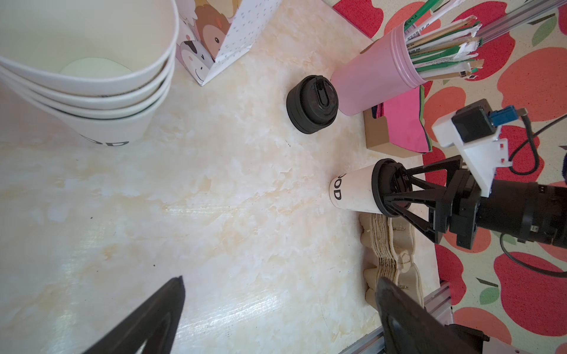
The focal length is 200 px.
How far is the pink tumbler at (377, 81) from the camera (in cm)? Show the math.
Physical span ≈ 9.7 cm
Edges: (364, 52), (386, 100)
Span in the image = sqrt((386 - 364)^2 + (100 - 52)^2) = 53 px
Depth = focal length * physical span / span in the image = 200 * 9.7 / 53 = 36.6 cm
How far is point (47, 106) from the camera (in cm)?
10.8
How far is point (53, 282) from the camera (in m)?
0.176
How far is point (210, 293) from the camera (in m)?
0.247
